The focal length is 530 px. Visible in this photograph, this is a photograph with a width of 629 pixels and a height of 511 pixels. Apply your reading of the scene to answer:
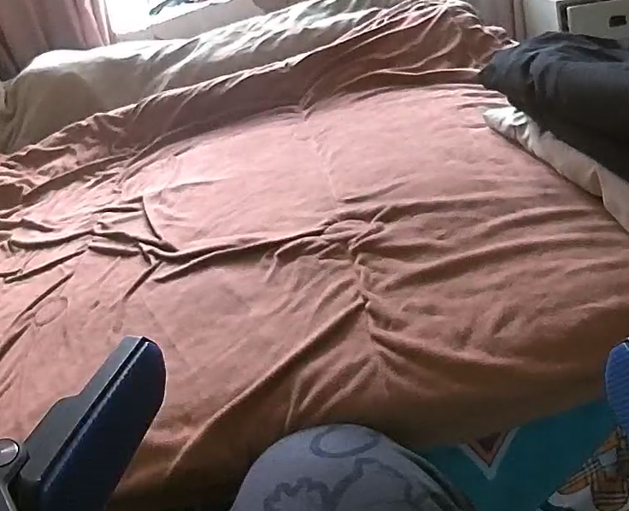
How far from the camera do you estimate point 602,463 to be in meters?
0.380

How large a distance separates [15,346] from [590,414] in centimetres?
49.8

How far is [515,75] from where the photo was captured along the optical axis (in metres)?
0.508

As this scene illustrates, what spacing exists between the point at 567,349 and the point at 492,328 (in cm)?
5.4

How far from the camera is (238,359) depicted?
1.289 ft

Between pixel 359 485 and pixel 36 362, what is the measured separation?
1.055 ft

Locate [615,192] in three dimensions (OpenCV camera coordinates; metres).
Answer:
(0.249, -0.047, 0.403)

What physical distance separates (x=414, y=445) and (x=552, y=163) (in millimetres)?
310

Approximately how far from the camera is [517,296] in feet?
1.231

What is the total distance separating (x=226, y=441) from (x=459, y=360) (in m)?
0.162

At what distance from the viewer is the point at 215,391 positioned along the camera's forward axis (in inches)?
14.56

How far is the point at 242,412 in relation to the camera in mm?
352

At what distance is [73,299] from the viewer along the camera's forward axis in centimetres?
51.8

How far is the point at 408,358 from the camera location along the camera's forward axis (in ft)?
1.173

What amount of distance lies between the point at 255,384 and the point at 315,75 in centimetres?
67.3

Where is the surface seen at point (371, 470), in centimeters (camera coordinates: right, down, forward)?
(2.6, 11.1, 26.4)

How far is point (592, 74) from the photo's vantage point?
15.78 inches

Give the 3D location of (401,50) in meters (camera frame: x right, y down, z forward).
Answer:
(0.149, -0.358, 0.902)
